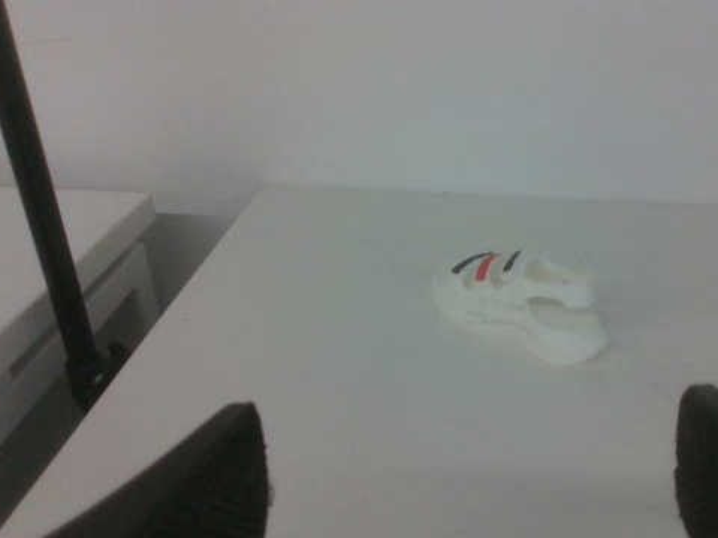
1. Along the direction of approach, how far does the black pole at (x=44, y=211) lie ahead of the tips? [cm] Number only.
28.4
2. Is the black pole at (x=44, y=211) leftward or rightward of the gripper?
left
